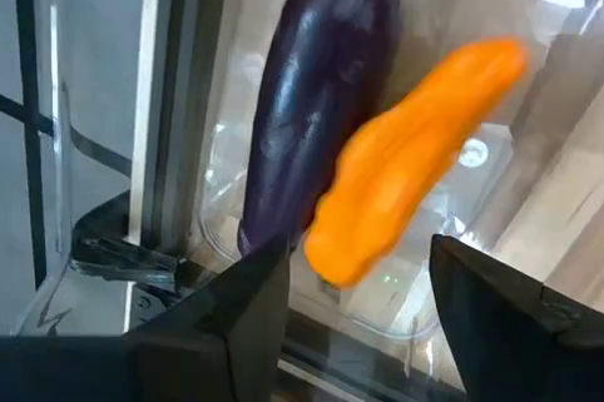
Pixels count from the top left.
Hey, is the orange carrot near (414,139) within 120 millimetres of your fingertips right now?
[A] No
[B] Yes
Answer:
B
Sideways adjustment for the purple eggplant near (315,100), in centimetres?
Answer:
Left 1.4 centimetres
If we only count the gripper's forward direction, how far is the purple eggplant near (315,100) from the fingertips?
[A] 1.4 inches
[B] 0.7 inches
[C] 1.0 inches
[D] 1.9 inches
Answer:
D
